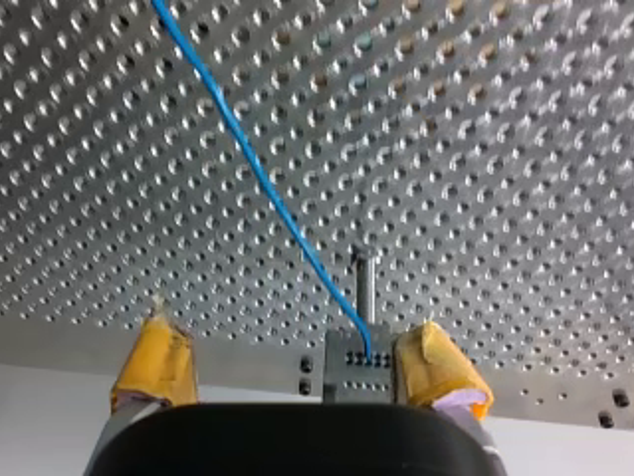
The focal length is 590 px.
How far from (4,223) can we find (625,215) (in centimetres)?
38.8

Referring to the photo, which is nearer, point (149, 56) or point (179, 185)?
point (149, 56)

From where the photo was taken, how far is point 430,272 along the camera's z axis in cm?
39.3

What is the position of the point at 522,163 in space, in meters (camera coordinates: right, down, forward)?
(0.112, -0.041, 0.336)

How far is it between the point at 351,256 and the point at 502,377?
0.168 m

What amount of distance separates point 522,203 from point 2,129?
303 millimetres

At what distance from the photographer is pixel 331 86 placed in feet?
1.021

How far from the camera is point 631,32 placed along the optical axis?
28.7cm

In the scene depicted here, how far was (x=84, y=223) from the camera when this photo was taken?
383mm

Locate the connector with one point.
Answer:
(357, 367)

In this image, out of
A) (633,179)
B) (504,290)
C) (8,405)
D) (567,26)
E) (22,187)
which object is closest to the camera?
(567,26)

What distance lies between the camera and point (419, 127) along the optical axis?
0.324 meters

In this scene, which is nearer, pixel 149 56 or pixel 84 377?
pixel 149 56

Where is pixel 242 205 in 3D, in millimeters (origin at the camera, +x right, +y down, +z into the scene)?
(-46, -20, 366)

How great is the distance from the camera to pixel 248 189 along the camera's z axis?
0.357 meters

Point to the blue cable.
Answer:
(260, 173)

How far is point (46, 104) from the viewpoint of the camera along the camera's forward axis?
330 millimetres

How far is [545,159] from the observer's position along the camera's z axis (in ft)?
1.095

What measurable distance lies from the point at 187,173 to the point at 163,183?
0.018 m
